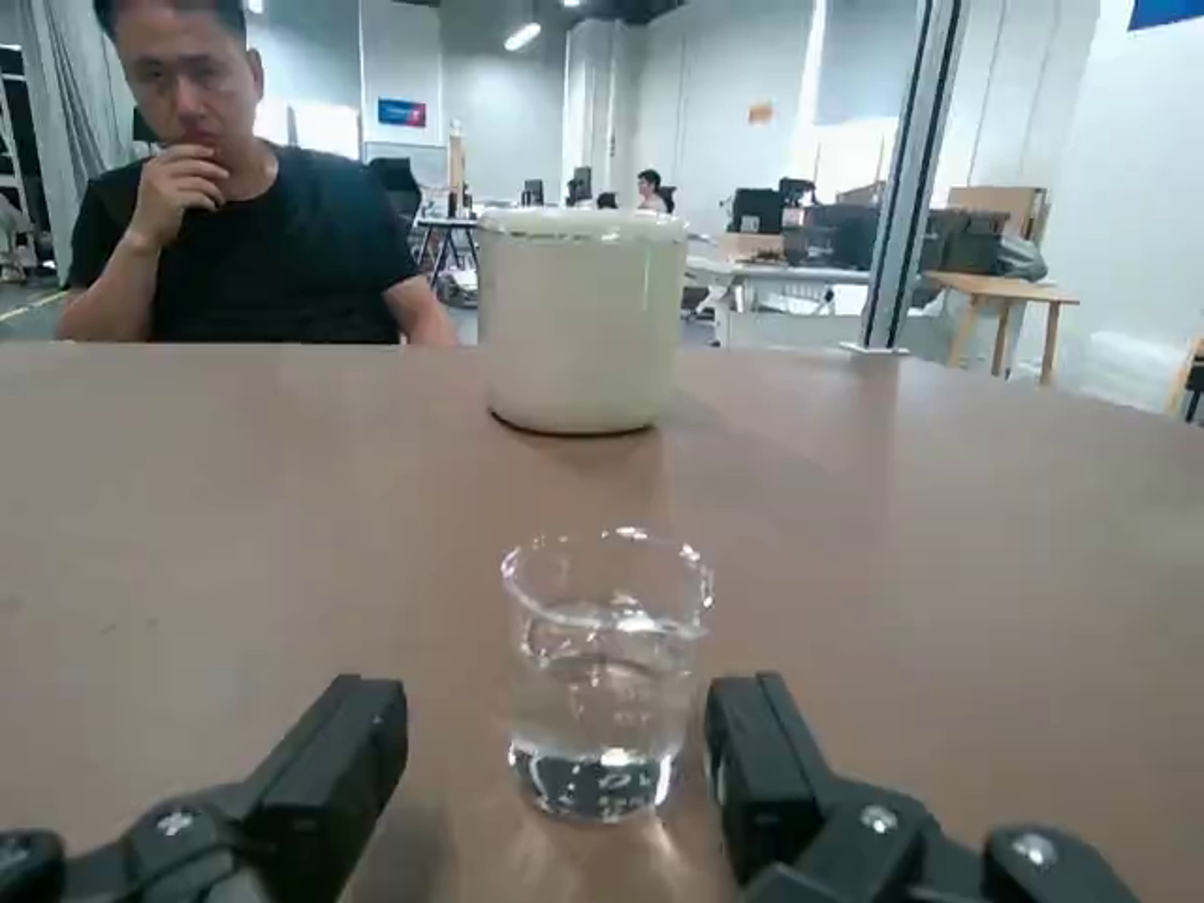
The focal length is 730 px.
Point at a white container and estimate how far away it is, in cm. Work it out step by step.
Position in the image: (578, 283)
Edge pixels: (578, 434), (583, 212)
Size in the image = √((583 − 578)² + (434 − 212)²) = 222 px
True size ≈ 13.5 cm
Depth = focal length × true size ÷ size in the image = 730 × 13.5 ÷ 222 = 44.4 cm
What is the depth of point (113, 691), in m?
0.21
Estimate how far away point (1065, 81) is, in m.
3.73
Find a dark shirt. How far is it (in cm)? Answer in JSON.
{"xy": [294, 264], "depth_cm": 114.2}
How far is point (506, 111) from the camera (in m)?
6.07
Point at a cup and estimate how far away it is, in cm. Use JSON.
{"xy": [604, 725], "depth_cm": 17.3}
